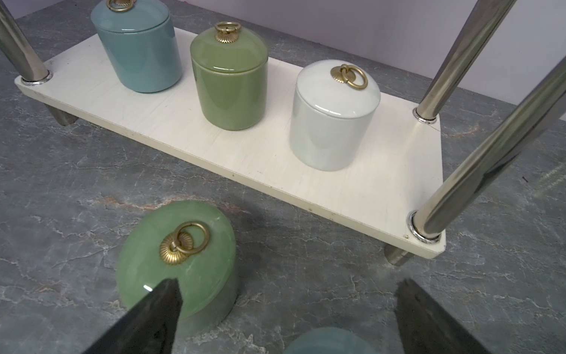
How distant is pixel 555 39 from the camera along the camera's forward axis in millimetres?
396

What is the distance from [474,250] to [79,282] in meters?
0.423

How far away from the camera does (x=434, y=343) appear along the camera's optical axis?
76 mm

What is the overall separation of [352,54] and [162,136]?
43.5cm

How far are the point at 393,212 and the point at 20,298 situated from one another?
0.348 metres

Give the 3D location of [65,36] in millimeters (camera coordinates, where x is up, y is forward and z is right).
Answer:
(253, 463, -419)

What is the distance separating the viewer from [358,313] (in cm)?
25.7

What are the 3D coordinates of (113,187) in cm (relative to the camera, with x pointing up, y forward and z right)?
(-1.0, 30.3, -20.2)

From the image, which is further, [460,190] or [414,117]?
[414,117]

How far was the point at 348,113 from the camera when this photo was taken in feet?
0.653

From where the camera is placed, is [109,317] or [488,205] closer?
[109,317]

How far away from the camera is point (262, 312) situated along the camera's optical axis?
25.0 centimetres

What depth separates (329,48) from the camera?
0.529 m

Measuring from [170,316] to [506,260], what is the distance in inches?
14.47

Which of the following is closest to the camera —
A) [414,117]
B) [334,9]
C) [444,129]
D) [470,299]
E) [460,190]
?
[460,190]

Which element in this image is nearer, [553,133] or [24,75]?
[24,75]

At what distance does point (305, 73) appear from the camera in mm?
216

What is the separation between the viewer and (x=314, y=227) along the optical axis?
0.300 meters

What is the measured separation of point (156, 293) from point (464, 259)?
332 mm

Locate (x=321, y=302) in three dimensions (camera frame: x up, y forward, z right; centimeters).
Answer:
(-11.3, 25.9, 3.8)

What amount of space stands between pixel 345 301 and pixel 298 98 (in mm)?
191

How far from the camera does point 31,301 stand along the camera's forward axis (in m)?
0.237

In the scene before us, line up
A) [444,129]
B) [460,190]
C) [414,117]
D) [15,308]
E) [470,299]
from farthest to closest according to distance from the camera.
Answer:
[444,129] > [414,117] > [470,299] > [15,308] > [460,190]
